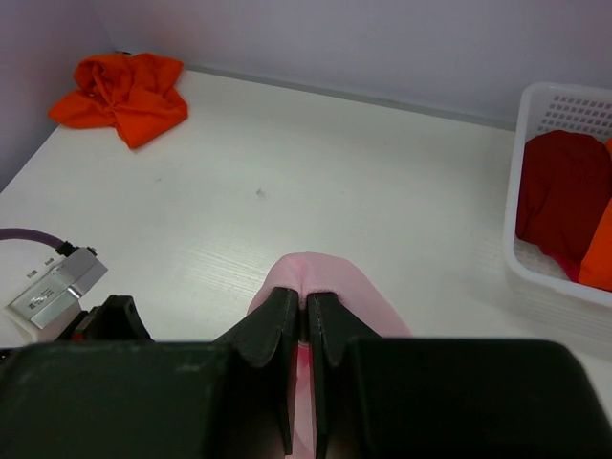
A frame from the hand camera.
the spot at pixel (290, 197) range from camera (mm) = 637
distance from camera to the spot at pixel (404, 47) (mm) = 636
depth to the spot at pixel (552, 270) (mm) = 528
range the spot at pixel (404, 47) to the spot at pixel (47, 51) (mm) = 697
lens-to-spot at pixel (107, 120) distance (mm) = 743
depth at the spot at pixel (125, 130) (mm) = 706
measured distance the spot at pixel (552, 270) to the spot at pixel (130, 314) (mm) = 541
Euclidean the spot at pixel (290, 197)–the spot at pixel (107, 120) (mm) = 415
